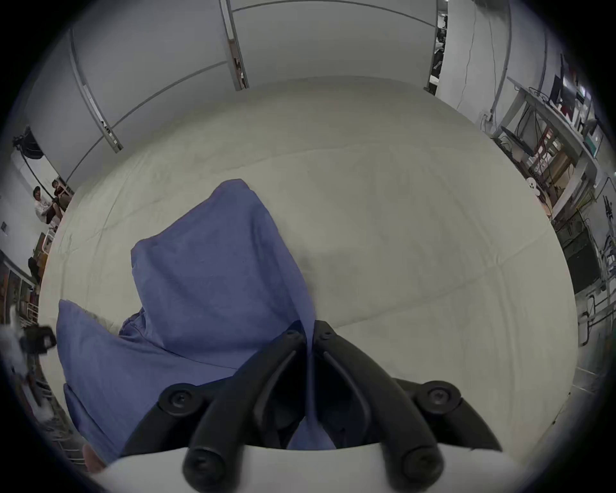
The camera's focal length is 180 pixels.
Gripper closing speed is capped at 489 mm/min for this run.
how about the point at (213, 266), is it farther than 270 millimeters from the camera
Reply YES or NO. NO
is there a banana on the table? No, no banana there.
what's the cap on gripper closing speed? 489 mm/min
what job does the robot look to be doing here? Handling cloth, maybe folding it.
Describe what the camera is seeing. A wrist-camera fisheye view of black gripper fingers at a piece of blue fabric on a pale cloth-covered table, with grey panels behind and a cluttered room at the sides.
